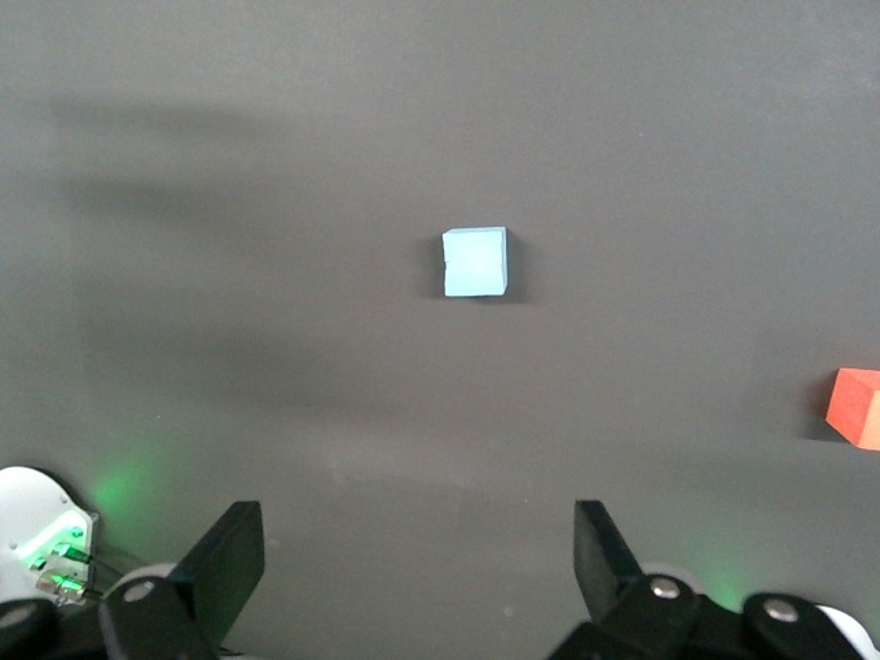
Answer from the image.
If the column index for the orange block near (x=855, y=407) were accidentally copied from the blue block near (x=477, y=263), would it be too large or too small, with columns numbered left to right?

too small

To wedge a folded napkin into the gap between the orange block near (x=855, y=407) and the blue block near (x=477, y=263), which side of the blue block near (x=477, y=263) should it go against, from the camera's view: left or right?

right

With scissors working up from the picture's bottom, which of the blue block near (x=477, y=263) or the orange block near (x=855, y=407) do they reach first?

the orange block

